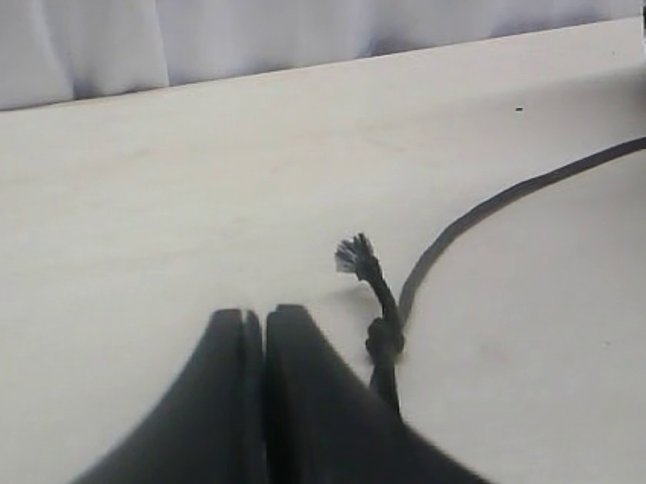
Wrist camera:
(1) Estimate the real-world distance between the spot at <628, 384> and the spot at <549, 436>.
A: 8.3 cm
B: 3.4 cm
C: 5.3 cm
Solution: C
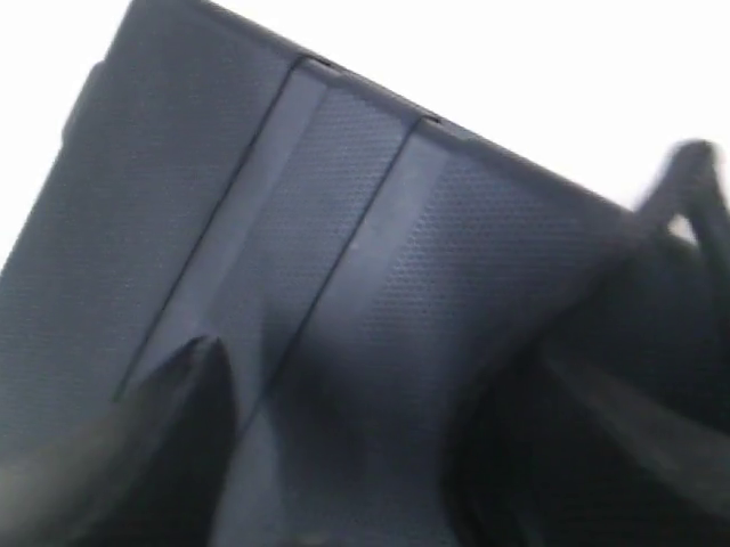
(2) Estimate the real-world distance between the spot at <469, 438> and the spot at <398, 78>.
A: 9.7 cm
B: 6.0 cm
Solution: A
